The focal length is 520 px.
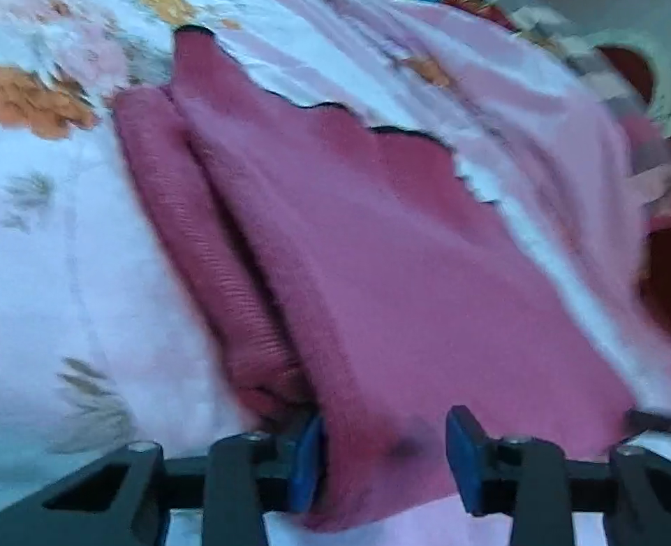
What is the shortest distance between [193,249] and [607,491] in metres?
0.148

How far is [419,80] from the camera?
0.728 meters

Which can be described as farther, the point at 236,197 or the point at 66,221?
the point at 236,197

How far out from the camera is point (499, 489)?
9.5 cm

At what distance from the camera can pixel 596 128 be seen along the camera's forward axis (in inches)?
28.60

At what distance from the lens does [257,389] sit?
15.9 centimetres

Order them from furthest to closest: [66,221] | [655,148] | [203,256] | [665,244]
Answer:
[665,244] → [655,148] → [203,256] → [66,221]

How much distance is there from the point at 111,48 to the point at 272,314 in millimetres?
187

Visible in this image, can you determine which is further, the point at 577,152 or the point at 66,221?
the point at 577,152

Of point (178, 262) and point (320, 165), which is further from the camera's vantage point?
point (320, 165)

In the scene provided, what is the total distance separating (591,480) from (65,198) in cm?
17.3

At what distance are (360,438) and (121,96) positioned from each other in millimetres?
180

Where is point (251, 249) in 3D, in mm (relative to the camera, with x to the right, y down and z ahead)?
(-31, -9, 191)

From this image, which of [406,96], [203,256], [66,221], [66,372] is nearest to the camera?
[66,372]

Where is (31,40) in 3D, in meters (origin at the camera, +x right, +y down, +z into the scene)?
(-0.147, -0.109, 0.197)

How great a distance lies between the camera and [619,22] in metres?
1.269

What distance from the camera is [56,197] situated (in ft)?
0.512

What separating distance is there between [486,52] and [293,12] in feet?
1.099

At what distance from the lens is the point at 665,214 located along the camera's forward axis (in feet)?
3.047

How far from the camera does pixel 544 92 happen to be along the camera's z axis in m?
0.707

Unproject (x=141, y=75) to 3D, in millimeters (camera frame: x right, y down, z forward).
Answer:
(-105, -104, 249)

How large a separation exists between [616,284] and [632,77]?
2.446 feet

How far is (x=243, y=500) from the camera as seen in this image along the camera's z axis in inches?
3.00
